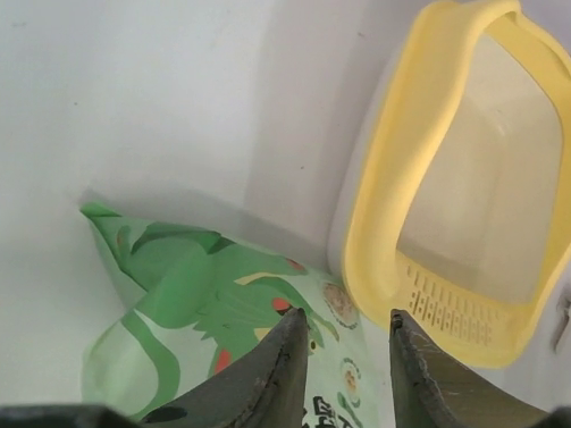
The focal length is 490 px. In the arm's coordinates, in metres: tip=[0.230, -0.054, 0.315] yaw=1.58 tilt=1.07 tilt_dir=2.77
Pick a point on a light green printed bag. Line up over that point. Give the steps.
Light green printed bag: pixel (208, 288)
Going straight down, the gripper lands at: (171, 310)
Offset right in the picture: about 0.026 m
Offset up in the picture: about 0.015 m
Picture right, in the arm's axes = (cos(yaw), sin(yaw)) = (cos(1.58), sin(1.58)) = (-0.009, 1.000)
Picture up, in the arm's axes = (-sin(yaw), cos(yaw)) = (-1.000, -0.009)
Move = offset right * picture right + offset up * picture up = 0.026 * (-0.009, 1.000) + 0.015 * (-1.000, -0.009) = (-0.015, 0.026) m
Goal = tip + move = (0.230, -0.054) + (-0.015, 0.026) = (0.215, -0.028) m
Length of the move = sqrt((-0.015)^2 + 0.026^2) = 0.030 m
Lined up before the move (within 0.02 m)? 0.030 >= 0.02, so no
